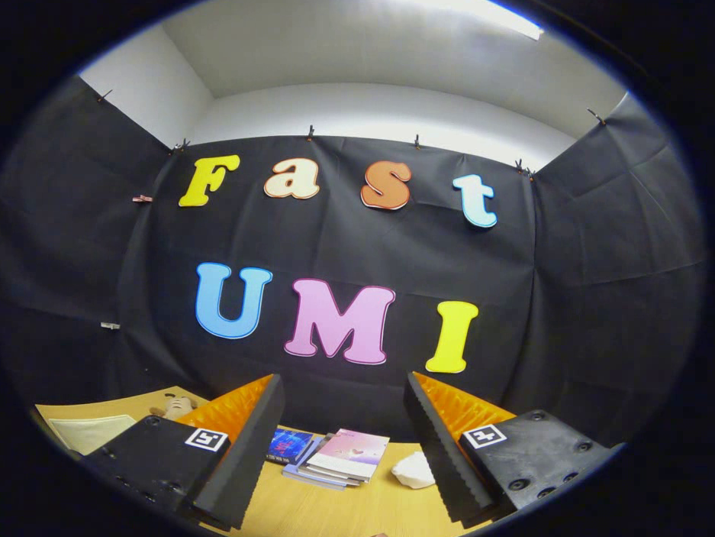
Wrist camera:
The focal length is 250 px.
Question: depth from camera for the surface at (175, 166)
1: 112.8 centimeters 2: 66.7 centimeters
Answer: 1

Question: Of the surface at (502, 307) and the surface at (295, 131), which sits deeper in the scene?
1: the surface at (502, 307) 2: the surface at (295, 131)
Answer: 2

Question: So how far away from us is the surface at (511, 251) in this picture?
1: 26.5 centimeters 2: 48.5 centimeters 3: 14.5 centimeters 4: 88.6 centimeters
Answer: 4

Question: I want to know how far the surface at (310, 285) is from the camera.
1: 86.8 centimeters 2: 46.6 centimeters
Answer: 1

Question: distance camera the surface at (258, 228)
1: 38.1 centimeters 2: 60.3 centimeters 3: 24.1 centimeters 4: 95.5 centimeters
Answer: 4

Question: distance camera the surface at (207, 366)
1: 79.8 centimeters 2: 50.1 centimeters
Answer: 1

